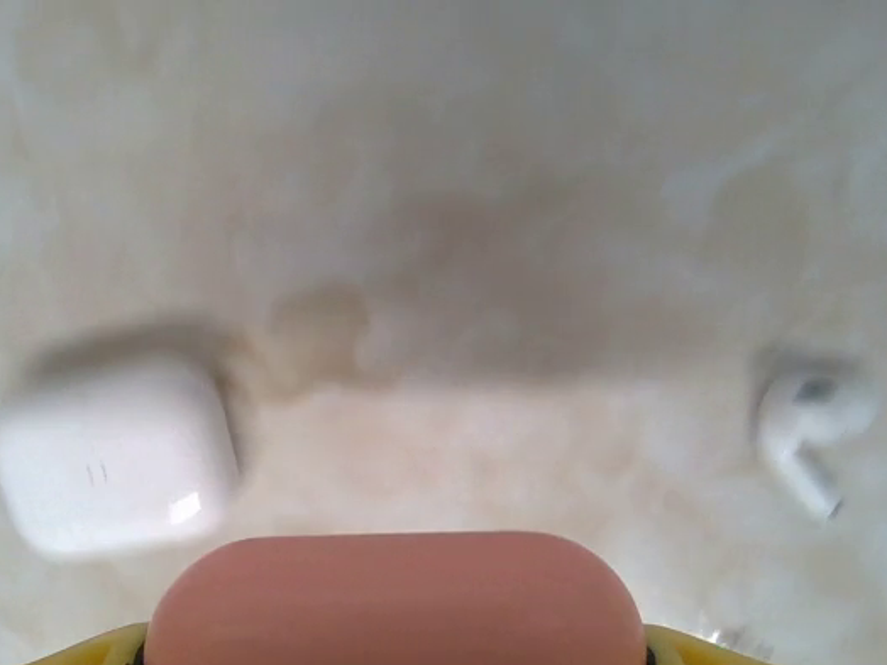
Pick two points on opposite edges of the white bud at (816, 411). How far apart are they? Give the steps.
Real size: about 2.9 cm
Edge pixels: (787, 490), (834, 366)
Size in the image = sqrt((834 - 787)^2 + (490 - 366)^2) = 133 px
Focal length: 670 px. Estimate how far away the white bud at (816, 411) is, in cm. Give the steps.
Depth = focal length * real size / size in the image = 670 * 2.9 / 133 = 14.6 cm
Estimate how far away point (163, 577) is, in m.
0.179
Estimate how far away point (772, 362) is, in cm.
14.8
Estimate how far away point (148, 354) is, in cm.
16.8
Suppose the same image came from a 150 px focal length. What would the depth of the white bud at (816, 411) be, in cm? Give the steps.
Depth = focal length * real size / size in the image = 150 * 2.9 / 133 = 3.3 cm
